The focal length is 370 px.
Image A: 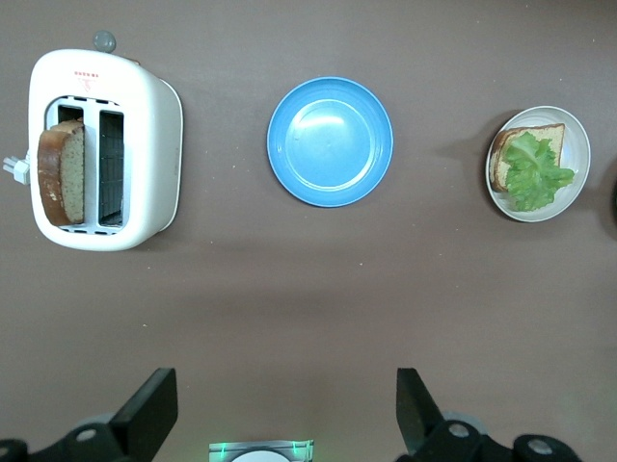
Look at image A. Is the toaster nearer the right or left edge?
Left.
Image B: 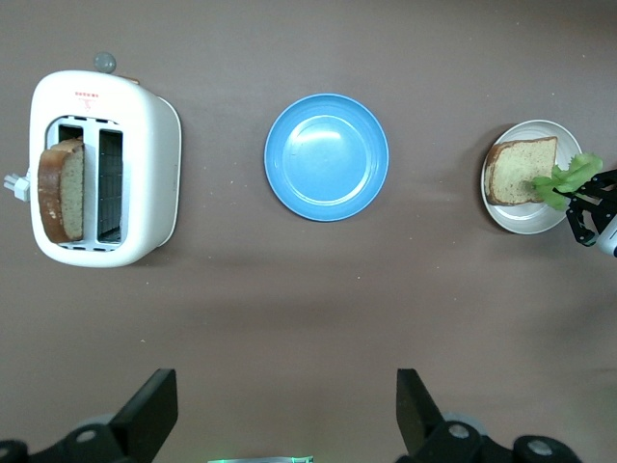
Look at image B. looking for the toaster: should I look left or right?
Left.
